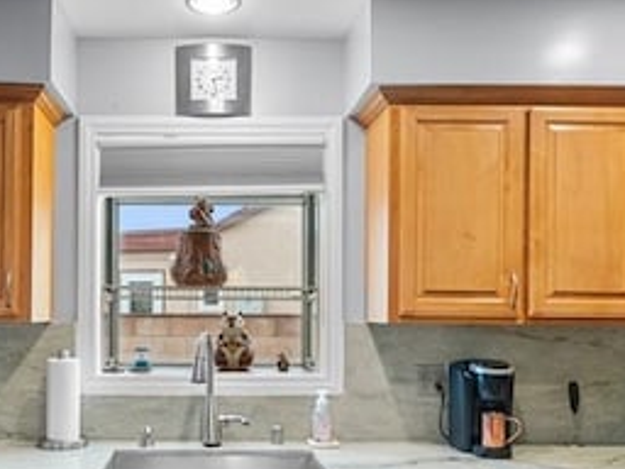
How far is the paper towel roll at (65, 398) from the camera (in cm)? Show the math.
Endpoints: (63, 351), (62, 448)
Real size ≈ 34.5 cm
Apparent size = √((63 − 62)² + (448 − 351)²) = 97 px
Focal length ≈ 910 px
Distance = focal length × real size ÷ apparent size = 910 × 34.5 ÷ 97 = 323.7 cm
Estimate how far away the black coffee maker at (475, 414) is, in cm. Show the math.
Endpoints: (481, 358), (481, 457)
Real size ≈ 33.0 cm
Apparent size = 457 − 358 = 99 px
Distance = focal length × real size ÷ apparent size = 910 × 33.0 ÷ 99 = 303.3 cm
